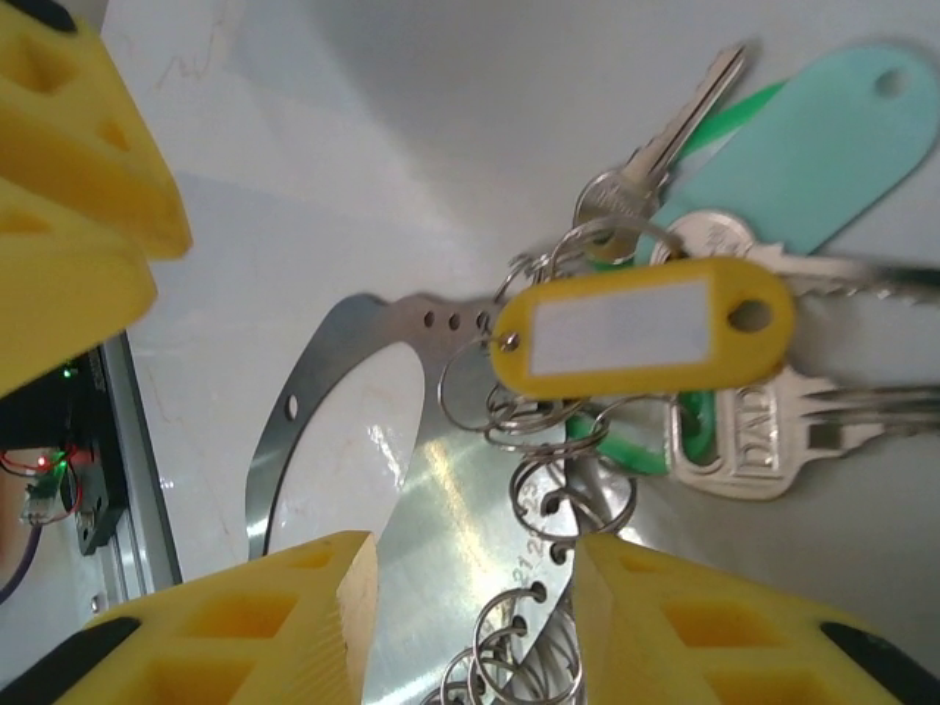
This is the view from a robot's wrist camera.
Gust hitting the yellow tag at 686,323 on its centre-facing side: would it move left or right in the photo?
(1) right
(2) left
(1)

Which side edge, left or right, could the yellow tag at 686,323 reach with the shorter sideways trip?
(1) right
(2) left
(1)

